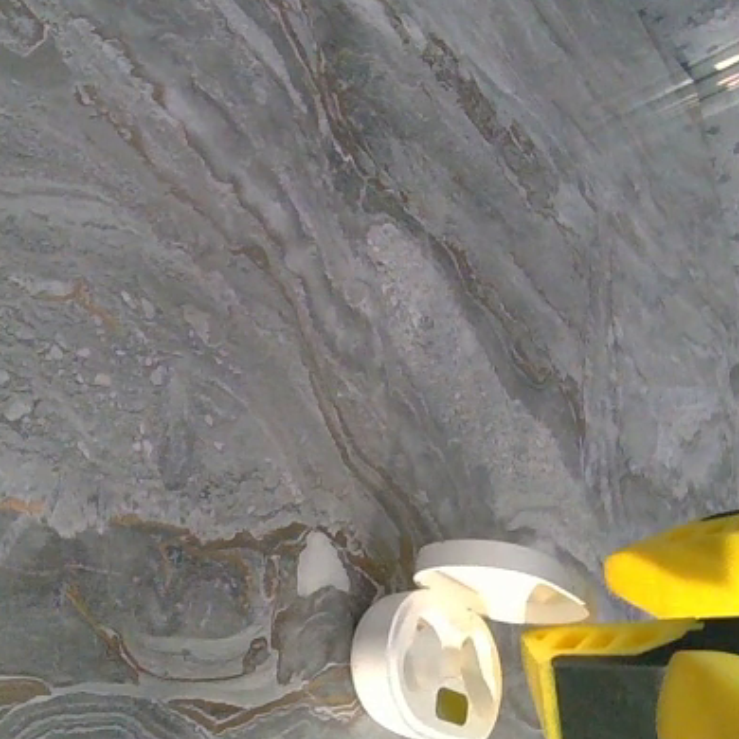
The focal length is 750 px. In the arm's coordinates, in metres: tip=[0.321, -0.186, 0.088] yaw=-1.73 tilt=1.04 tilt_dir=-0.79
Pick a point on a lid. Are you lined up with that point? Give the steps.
Lid: at (514, 584)
Going straight down, the gripper lands at: (12, 685)
Error right in the image ≈ 0.134 m
Error up in the image ≈ 0.027 m
Image right, in the arm's axes = (cos(yaw), sin(yaw)) = (cos(-1.73), sin(-1.73)) = (-0.159, -0.987)
Image up, in the arm's axes = (-sin(yaw), cos(yaw)) = (0.987, -0.159)
Move = error right × image right + error up × image up = 0.134 × (-0.159, -0.987) + 0.027 × (0.987, -0.159) = (0.005, -0.137) m
Target = tip + move = (0.321, -0.186) + (0.005, -0.137) = (0.326, -0.323) m
Length of the move = √(0.005² + (-0.137)²) = 0.137 m
Lined up (within 0.02 m)? 0.137 ≥ 0.02, so no
